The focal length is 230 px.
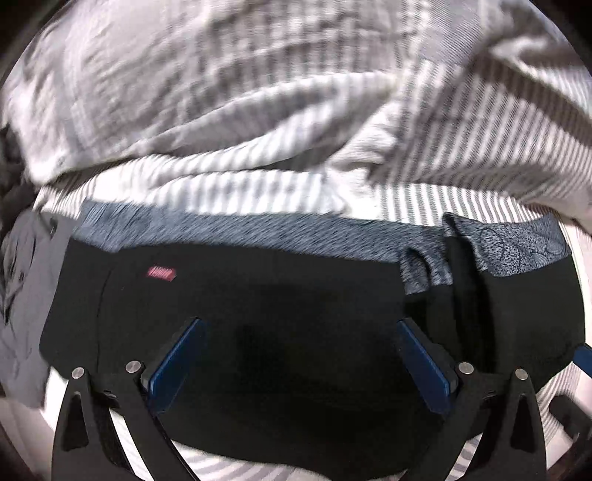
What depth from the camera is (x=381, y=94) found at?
0.528 feet

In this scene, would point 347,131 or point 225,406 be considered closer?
point 225,406

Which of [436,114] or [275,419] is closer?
[275,419]

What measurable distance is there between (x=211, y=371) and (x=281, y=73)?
0.234 metres

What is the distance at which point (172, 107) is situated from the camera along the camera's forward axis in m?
0.170

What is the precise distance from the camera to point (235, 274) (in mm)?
163

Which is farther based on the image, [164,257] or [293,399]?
[164,257]

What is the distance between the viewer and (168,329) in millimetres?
140

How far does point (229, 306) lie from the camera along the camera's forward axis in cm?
15.0

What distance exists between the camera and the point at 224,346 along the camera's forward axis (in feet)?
0.447

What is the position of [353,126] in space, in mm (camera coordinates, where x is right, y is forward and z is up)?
(55, 193, 119)

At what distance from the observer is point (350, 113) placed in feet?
0.601

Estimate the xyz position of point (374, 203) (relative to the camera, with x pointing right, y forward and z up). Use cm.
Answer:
(8.0, 22.4, 4.8)

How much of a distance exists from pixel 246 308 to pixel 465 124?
0.876ft

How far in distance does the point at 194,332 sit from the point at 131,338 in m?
0.097

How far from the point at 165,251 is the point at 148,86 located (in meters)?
0.165

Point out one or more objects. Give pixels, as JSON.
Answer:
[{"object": "grey garment", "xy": [26, 296]}, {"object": "blue-grey patterned waistband", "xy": [296, 234]}, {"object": "rumpled blanket", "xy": [296, 122]}]

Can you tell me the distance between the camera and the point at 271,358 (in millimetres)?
134
